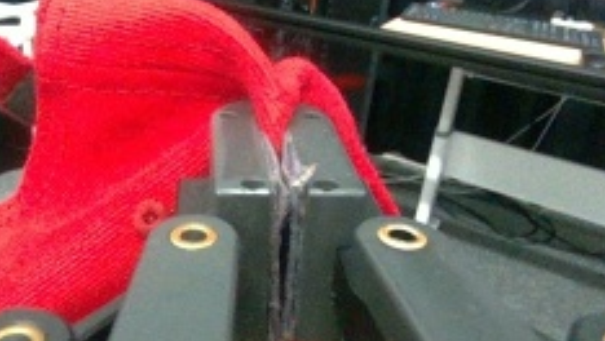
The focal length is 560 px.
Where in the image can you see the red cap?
(89, 202)

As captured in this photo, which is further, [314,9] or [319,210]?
[314,9]

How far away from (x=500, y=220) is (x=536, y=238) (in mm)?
123

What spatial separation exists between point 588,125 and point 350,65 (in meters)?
0.77

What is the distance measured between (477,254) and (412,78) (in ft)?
2.28

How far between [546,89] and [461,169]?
770mm

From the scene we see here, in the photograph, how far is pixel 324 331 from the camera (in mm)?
87

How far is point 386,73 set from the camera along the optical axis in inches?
88.41

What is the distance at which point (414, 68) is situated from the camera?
2188 mm

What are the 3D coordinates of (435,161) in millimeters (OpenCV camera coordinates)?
(384, -31, 1754)

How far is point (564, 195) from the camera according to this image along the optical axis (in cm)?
168.6

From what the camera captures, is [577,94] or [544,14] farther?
[544,14]

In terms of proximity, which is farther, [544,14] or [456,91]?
[456,91]

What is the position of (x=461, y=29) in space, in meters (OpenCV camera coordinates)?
(0.363, -0.330, 1.359)

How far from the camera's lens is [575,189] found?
166.9 cm

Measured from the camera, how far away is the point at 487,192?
2.25 meters

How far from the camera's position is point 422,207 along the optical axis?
72.37 inches

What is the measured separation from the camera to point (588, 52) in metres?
1.26
